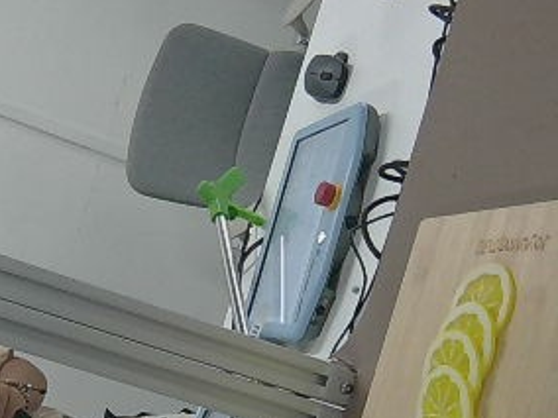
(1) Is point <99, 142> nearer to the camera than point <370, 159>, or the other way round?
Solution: point <370, 159>
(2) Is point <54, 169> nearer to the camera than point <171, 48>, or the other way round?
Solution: point <171, 48>
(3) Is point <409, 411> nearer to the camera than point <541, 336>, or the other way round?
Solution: point <541, 336>
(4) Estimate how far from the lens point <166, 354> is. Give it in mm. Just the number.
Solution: 653
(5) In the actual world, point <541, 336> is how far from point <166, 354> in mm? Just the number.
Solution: 270
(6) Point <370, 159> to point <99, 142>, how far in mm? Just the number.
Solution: 1653
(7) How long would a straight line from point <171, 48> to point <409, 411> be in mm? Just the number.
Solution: 1662
